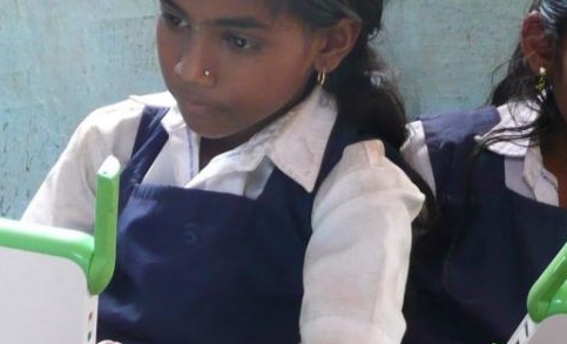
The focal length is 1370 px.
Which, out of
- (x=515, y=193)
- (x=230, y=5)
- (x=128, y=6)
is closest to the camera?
(x=230, y=5)

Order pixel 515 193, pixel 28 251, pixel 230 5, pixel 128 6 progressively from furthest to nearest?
pixel 128 6 > pixel 515 193 > pixel 230 5 > pixel 28 251

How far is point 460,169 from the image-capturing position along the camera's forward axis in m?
1.68

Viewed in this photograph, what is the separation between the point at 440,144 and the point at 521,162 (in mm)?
101

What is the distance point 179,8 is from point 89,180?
27cm

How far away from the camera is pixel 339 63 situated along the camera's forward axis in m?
1.57

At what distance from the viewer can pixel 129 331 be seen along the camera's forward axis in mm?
1448

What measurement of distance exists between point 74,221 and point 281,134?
0.96 feet

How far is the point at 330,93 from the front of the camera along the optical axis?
156cm

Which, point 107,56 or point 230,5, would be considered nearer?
point 230,5

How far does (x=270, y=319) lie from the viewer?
1467mm

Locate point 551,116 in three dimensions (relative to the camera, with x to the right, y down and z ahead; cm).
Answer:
(33, -7, 171)

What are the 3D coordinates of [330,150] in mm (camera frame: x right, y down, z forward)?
(51, -23, 1487)

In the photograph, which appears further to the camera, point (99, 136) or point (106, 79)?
point (106, 79)

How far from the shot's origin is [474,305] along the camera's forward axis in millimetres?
1644

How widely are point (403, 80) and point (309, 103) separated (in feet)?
1.55

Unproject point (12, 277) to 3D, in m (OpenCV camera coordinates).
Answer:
(-0.21, 0.08, 1.04)

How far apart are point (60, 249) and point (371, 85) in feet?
2.09

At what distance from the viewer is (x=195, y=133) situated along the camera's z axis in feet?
5.04

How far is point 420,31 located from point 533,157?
348 millimetres

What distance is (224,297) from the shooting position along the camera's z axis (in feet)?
4.73

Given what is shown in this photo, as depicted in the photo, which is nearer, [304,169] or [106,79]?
[304,169]

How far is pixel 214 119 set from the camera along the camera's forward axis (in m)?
1.45
